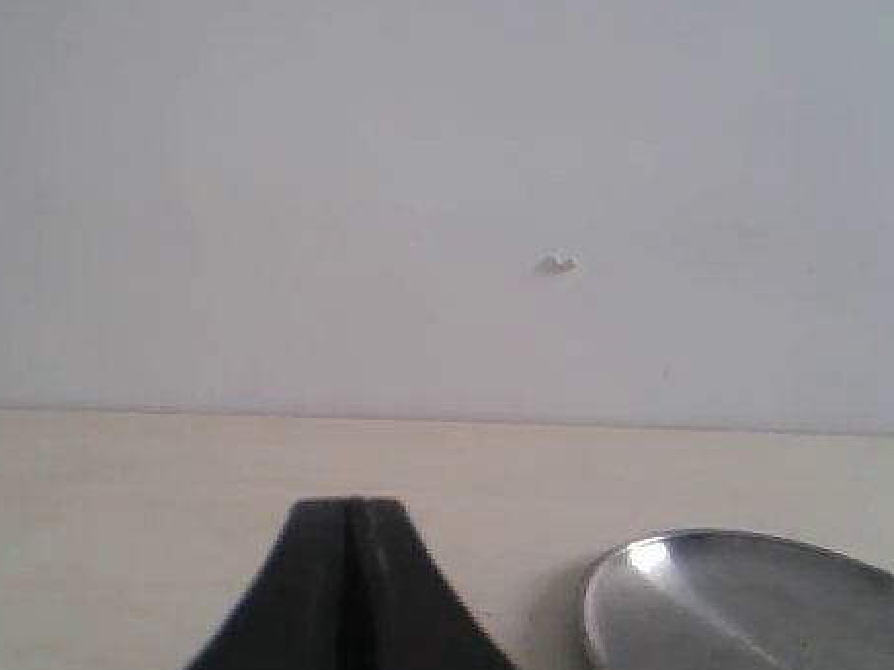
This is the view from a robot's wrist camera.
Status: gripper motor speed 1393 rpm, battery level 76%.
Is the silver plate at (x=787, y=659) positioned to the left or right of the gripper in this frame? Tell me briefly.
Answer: right
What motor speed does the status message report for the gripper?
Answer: The reported gripper motor speed is 1393 rpm.
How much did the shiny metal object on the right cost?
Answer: Can't tell from the photo
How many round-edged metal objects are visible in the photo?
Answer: Just one
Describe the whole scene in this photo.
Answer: A dark gripper reaches in from the bottom over a pale, light-coloured surface. A shiny silver metal dish or plate is partly visible at the lower right. Behind the surface is a plain whitish-grey wall with a small mark on it.
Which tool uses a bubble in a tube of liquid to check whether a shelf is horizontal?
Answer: A spirit level
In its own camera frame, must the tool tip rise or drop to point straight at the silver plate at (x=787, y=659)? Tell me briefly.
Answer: Down, in the image.
